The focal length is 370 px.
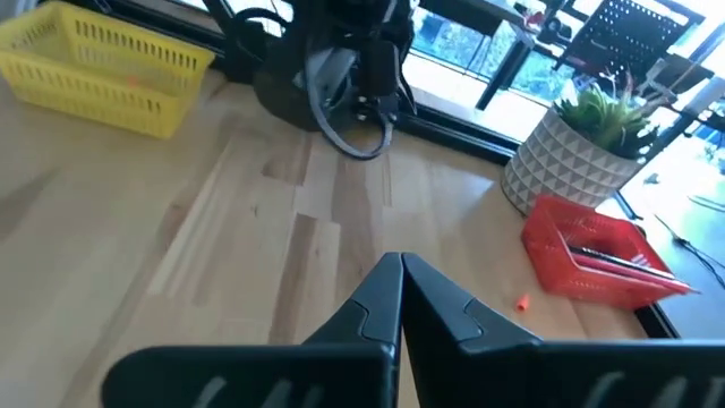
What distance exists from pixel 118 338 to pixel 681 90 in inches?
117.79

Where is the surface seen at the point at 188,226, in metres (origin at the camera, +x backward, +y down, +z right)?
(-0.297, 0.017, -0.147)

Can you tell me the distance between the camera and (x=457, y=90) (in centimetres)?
311.0

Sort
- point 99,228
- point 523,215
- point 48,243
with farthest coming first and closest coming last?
point 523,215, point 99,228, point 48,243

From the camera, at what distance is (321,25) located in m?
0.28

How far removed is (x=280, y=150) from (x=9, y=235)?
0.23 meters

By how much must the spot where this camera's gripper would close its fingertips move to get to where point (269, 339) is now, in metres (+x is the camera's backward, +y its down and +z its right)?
(-0.146, 0.075, -0.081)

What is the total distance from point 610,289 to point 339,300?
0.29 meters

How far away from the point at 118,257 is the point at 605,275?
43.1 cm

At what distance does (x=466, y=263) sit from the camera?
38.7 cm

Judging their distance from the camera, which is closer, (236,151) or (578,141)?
(236,151)

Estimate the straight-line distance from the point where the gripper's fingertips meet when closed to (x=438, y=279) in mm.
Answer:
24

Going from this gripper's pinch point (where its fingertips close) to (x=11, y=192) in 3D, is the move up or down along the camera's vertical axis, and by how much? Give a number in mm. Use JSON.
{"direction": "up", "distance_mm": 28}

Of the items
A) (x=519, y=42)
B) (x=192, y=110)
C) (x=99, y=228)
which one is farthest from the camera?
(x=519, y=42)

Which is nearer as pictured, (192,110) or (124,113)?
(124,113)

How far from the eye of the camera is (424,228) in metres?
0.40

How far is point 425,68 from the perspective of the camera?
324.3 centimetres

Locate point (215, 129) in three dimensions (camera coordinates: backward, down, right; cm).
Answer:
(-39.5, -8.1, -16.6)

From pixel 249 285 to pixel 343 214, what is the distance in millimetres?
125

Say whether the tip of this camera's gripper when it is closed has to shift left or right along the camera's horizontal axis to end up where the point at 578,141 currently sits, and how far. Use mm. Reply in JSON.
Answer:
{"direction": "right", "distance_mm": 232}

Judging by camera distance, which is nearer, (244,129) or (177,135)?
(177,135)

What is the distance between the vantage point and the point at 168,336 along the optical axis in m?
0.23

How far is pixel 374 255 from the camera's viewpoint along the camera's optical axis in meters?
0.35

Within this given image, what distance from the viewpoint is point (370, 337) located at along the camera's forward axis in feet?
0.20

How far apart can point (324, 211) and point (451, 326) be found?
30.9 cm

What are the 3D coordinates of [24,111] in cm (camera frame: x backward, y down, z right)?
(-32.0, -8.2, -30.3)

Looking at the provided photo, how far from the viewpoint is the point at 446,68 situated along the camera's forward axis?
3367 mm
